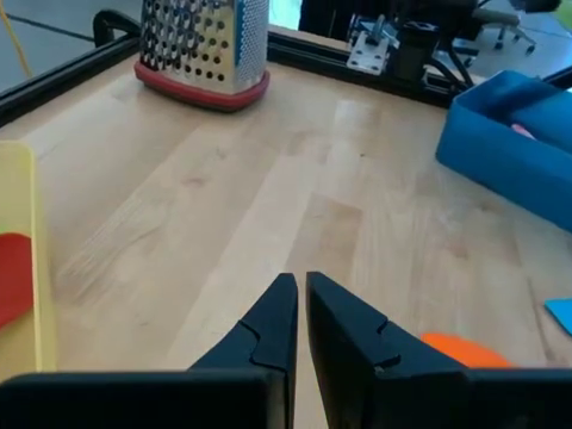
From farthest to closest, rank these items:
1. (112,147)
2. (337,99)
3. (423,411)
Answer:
(337,99) > (112,147) > (423,411)

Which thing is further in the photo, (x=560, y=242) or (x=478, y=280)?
(x=560, y=242)

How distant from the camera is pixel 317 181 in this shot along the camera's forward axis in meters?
0.375

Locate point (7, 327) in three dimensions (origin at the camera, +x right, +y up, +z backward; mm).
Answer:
(-162, -66, -212)

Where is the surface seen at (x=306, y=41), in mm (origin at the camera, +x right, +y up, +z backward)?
(32, 276, -619)

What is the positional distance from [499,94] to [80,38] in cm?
301.1

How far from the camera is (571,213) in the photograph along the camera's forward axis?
0.374 m

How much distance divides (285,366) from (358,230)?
0.918ft

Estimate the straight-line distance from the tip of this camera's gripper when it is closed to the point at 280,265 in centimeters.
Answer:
18.0

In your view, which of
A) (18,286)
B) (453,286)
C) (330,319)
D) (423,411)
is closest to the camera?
(423,411)

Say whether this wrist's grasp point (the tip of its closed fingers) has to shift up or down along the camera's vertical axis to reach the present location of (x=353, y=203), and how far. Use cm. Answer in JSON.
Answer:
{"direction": "up", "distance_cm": 3.1}

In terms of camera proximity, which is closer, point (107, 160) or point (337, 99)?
point (107, 160)

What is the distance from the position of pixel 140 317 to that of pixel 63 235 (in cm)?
9.4

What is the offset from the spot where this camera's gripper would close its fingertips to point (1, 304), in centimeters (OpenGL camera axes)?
(-16.6, -3.1, -9.9)

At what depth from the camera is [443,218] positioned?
1.198 feet

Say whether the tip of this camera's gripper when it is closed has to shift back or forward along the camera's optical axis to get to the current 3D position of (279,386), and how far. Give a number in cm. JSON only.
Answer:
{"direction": "back", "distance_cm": 6.6}

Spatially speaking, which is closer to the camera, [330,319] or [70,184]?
[330,319]

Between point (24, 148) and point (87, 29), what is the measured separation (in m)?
3.226

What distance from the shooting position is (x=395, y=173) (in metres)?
0.409

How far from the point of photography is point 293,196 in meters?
0.353

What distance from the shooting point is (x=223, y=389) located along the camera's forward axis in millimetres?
35

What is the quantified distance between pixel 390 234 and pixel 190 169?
0.189m

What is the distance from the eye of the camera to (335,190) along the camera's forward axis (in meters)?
0.370

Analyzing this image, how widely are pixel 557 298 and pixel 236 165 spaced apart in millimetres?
291

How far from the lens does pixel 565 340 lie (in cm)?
28.5

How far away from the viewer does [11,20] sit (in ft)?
9.049

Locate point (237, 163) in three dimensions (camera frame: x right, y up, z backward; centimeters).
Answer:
(-4.7, 4.9, -37.5)
